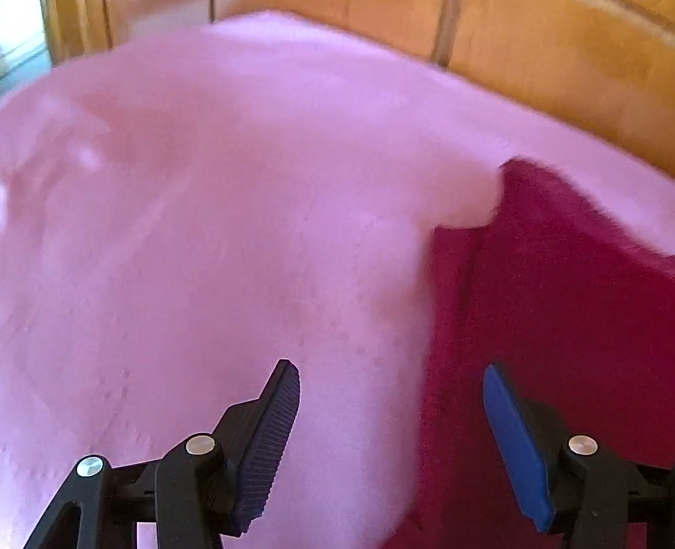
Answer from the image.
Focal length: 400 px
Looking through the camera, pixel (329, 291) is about 19 centimetres away.
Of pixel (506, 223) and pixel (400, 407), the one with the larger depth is pixel (506, 223).
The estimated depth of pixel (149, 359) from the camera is 16 centimetres.
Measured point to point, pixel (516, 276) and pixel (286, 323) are 11 centimetres apart.
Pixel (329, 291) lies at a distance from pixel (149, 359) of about 9 centimetres.
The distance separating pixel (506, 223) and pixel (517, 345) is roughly 7 centimetres.
